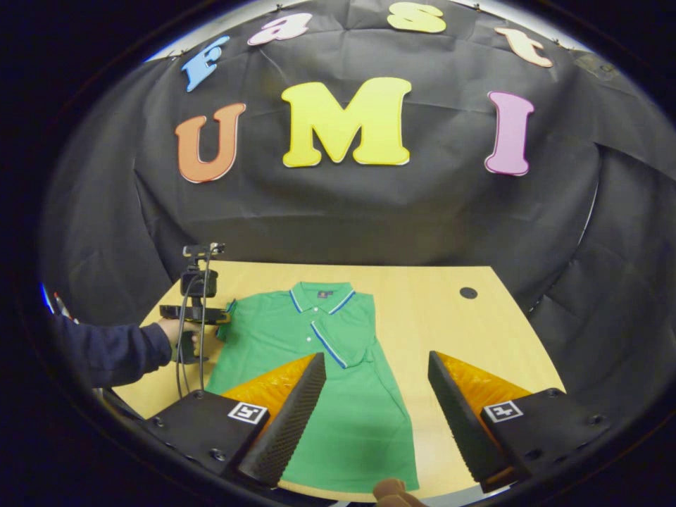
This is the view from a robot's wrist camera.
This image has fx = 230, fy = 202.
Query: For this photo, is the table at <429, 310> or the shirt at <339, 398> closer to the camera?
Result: The shirt
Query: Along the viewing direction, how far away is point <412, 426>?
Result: 25.3 centimeters
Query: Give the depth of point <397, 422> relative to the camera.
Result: 26.6 centimeters
